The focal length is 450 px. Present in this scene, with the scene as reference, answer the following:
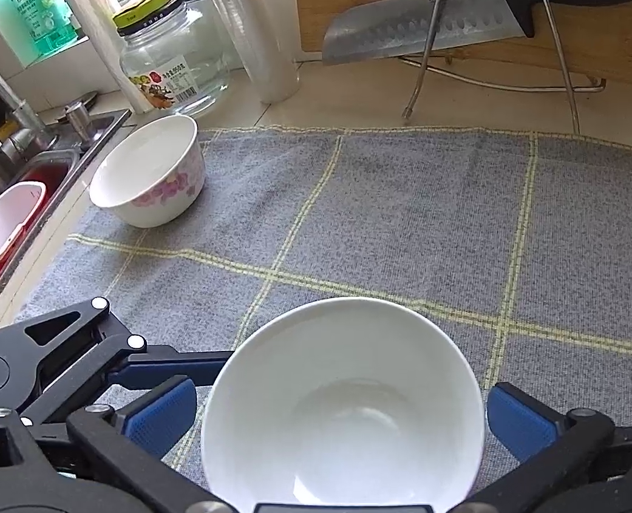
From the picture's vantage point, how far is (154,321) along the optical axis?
1.025ft

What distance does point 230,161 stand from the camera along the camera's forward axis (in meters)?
0.402

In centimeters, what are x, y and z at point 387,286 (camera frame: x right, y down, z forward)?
(4.3, 1.8, 26.9)

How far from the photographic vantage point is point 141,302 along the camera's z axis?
0.325 meters

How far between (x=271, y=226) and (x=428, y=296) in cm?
13.3

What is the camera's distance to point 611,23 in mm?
226

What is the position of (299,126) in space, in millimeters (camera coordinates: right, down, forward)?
(-16, -119, 404)

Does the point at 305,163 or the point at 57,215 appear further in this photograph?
the point at 57,215

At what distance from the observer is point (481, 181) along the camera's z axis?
296 mm

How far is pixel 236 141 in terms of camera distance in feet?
1.351

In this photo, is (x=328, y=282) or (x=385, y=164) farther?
(x=385, y=164)

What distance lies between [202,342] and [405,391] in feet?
0.576

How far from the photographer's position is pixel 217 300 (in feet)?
1.004

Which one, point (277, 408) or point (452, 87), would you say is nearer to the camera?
point (277, 408)

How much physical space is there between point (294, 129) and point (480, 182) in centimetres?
17.8

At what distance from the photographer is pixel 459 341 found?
0.762 ft

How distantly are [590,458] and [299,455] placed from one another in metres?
0.115

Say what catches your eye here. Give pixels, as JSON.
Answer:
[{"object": "flowered bowl", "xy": [150, 178]}]
